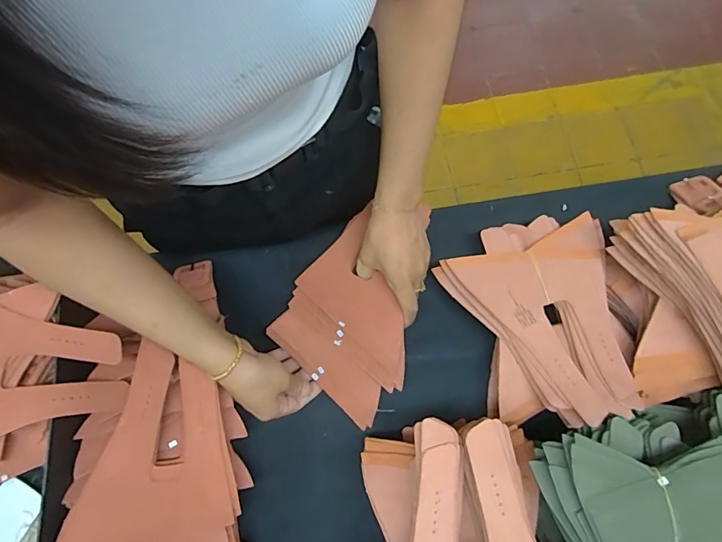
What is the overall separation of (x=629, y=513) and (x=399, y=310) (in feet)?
0.890

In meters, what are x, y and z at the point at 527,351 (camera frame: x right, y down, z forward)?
(0.176, 0.085, 0.464)

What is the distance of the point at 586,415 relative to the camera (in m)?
0.418

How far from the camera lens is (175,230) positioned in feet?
1.511

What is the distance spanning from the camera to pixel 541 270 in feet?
1.594

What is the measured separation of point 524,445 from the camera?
1.396 feet

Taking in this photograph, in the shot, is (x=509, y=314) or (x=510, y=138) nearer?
(x=509, y=314)

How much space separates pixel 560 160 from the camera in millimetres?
1427

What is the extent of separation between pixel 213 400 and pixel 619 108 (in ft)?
5.173

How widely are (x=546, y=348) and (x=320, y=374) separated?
0.247 m

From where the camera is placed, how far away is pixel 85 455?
1.438 feet

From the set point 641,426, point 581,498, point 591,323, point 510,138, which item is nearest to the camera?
point 581,498

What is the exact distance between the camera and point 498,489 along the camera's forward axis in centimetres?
35.6

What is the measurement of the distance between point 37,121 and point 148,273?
0.639ft

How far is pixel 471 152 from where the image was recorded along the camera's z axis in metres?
1.463

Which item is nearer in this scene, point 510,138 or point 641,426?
point 641,426

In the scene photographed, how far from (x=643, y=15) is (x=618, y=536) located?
1815 mm

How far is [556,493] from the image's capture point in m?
0.350

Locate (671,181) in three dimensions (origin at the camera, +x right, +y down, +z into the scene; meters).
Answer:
(0.409, -0.118, 0.580)

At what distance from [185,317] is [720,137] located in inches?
66.75

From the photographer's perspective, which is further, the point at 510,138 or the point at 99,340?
the point at 510,138

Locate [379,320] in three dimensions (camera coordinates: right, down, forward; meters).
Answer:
(0.022, 0.057, 0.506)

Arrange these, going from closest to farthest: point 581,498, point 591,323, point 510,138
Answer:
point 581,498 < point 591,323 < point 510,138
